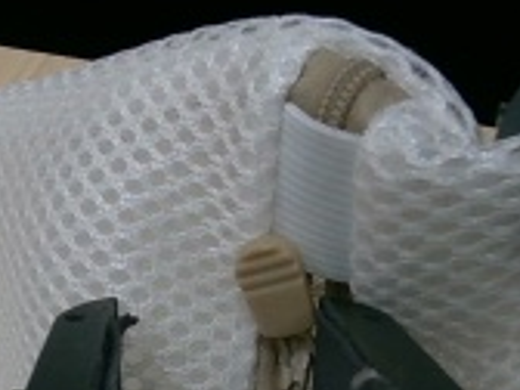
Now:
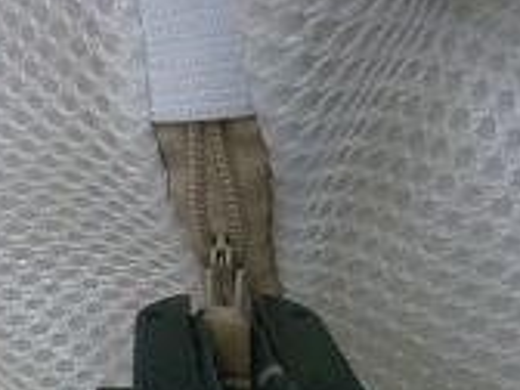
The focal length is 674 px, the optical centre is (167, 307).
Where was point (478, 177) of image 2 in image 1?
out of view
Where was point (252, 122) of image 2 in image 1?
[359, 296]
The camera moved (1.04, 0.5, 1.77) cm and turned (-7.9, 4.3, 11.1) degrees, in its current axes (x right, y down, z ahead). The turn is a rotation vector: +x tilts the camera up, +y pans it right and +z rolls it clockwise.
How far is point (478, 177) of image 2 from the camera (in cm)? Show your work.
Same point in image 1: out of view, so can't triangulate
Depth by eye ~ 9.7 cm
